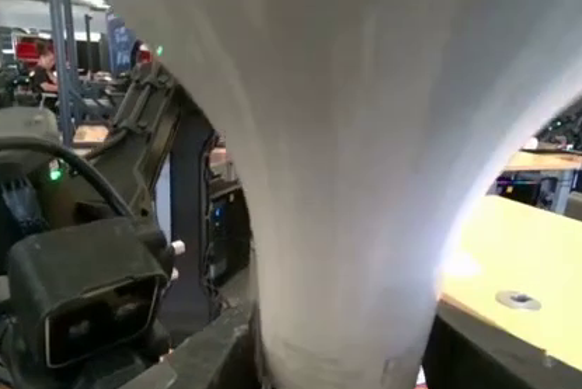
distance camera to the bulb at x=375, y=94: 2 in
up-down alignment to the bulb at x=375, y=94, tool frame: up 2 in
